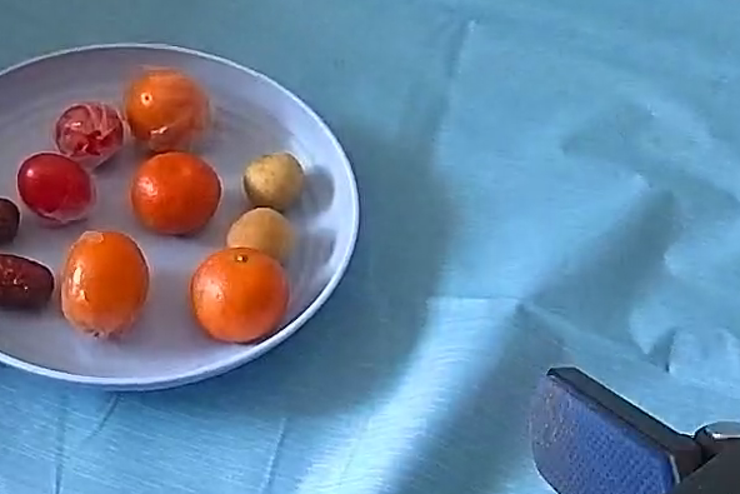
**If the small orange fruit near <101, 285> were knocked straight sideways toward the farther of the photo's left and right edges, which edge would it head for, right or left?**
right

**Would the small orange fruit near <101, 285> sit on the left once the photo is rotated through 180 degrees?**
no

